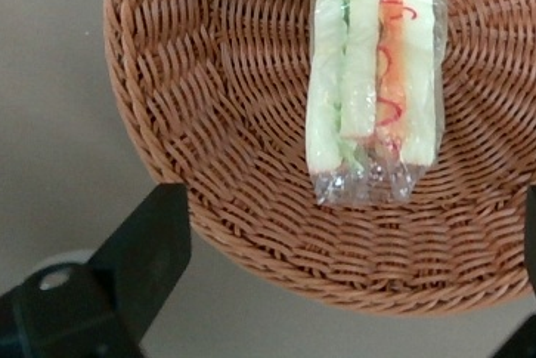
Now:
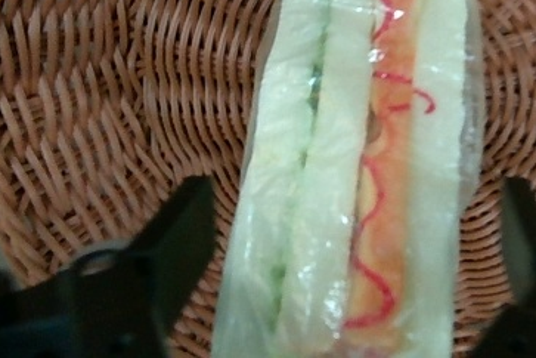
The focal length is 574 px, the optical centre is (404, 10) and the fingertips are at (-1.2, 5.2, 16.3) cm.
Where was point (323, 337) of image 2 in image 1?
[365, 130]
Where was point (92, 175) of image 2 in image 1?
[194, 111]
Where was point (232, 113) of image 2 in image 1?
[285, 61]
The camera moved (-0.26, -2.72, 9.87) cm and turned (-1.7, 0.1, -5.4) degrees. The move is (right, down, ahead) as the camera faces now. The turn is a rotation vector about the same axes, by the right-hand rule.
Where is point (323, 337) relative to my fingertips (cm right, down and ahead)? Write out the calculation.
Match in image 1: (365, 130)
Lens distortion: small
Without the rotation = (365, 130) rotated by (1.7, -0.1, 5.4) degrees = (354, 108)
Parallax in y = 108 - 337 = -229 px
Pixels from centre = 108 - 10 = 98 px
Depth = (focal length × move down - pixels from centre × move ahead) / parallax = (574 × (-2.72) - 98 × 9.87) / (-229) = (-1561.28 - 967.26) / (-229) = -2528.54 / (-229) = 11.0 cm
Right of the camera = (x - centre x) × depth / focal length = (323 - 404) × 11.0 / 574 = -1.6 cm
Down from the camera = (y - centre y) × depth / focal length = (337 - 10) × 11.0 / 574 = 6.3 cm
Offset = (right, down, depth) - fingertips = (-1.6, 6.3, 11.0) - (-1.2, 5.2, 16.3) = (-0.4, 1.1, -5.3) cm
Would closing now pinch that exact spot? no
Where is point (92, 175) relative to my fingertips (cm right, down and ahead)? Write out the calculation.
Match in image 1: (194, 111)
Lens distortion: small
Without the rotation = (194, 111) rotated by (1.7, -0.1, 5.4) degrees = (186, 73)
Parallax in y = 73 - 175 = -102 px
Pixels from centre = 73 - 10 = 63 px
Depth = (focal length × move down - pixels from centre × move ahead) / parallax = (574 × (-2.72) - 63 × 9.87) / (-102) = (-1561.28 - 621.81) / (-102) = -2183.09 / (-102) = 21.4 cm
Right of the camera = (x - centre x) × depth / focal length = (92 - 404) × 21.4 / 574 = -11.6 cm
Down from the camera = (y - centre y) × depth / focal length = (175 - 10) × 21.4 / 574 = 6.2 cm
Offset = (right, down, depth) - fingertips = (-11.6, 6.2, 21.4) - (-1.2, 5.2, 16.3) = (-10.4, 1.0, 5.1) cm
Would closing now pinch that exact spot? no
